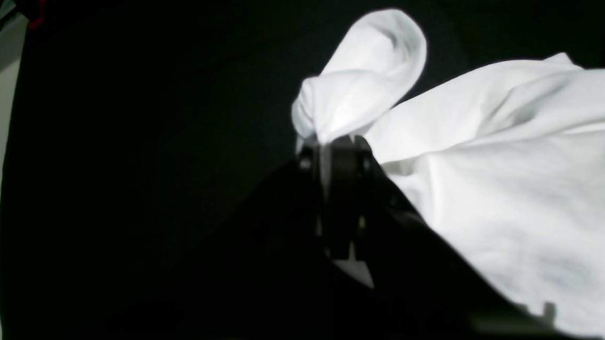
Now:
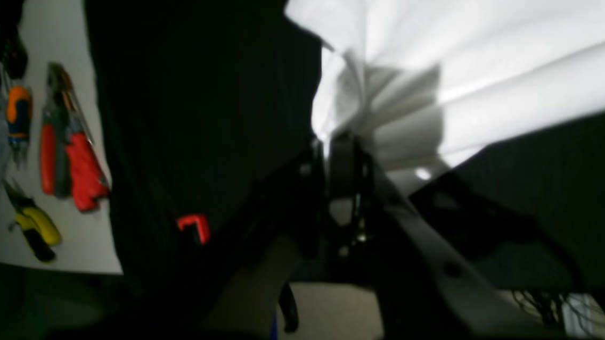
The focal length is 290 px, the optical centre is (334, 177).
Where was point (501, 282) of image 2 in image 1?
out of view
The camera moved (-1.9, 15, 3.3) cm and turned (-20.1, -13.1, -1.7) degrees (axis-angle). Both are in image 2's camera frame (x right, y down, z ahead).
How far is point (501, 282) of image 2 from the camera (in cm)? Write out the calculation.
Match in image 1: out of view, so can't triangulate
Estimated depth ≈ 16.1 cm
